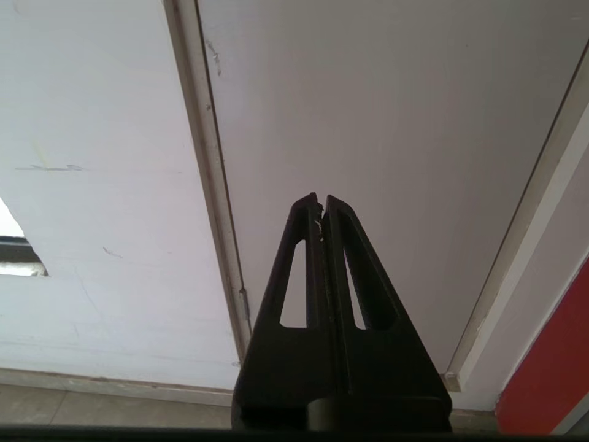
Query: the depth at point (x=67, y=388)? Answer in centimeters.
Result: Depth: 116.3cm.
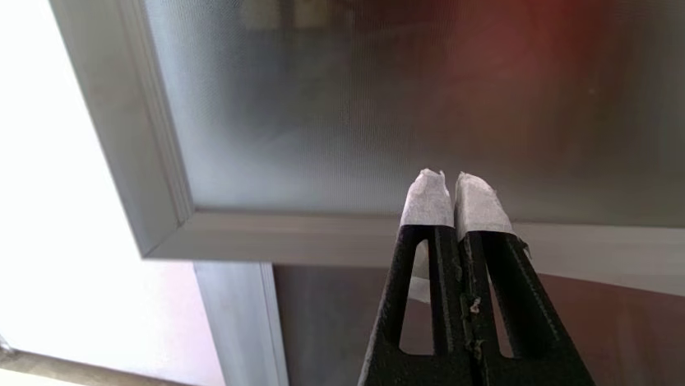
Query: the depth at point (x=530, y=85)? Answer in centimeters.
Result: Depth: 31.4cm.
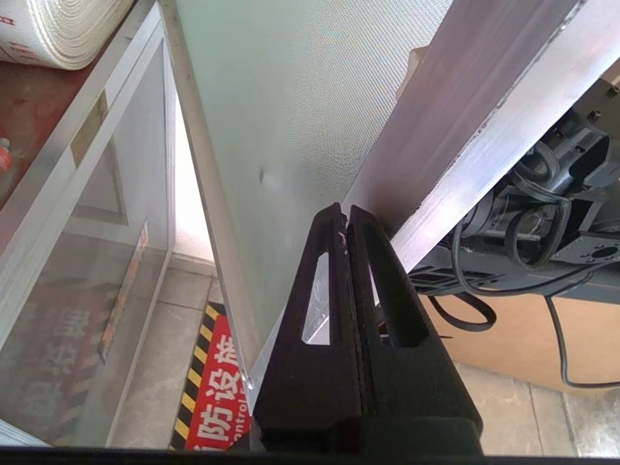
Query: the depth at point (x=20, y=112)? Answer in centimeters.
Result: Depth: 43.6cm.
